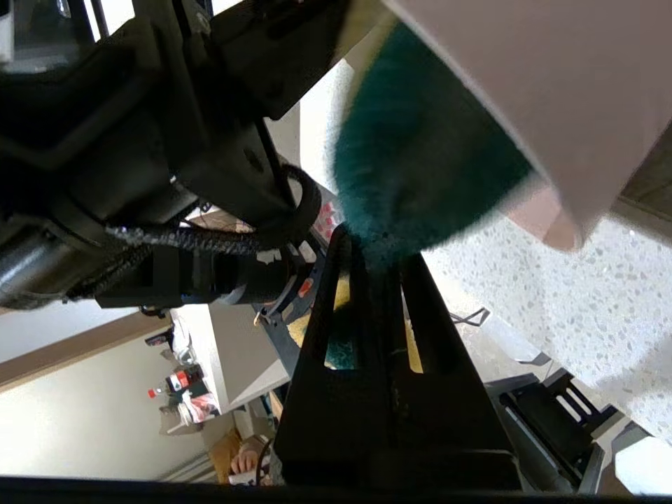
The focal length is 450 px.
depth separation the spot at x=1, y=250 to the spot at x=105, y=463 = 362.0 cm.
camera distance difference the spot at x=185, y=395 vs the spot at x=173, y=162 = 153.8 cm.
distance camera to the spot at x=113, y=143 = 15.3 cm.
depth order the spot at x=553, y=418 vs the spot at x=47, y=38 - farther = The spot at x=47, y=38.
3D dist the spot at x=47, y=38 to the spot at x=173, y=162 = 116.7 cm.
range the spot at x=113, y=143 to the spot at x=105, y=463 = 450.1 cm.
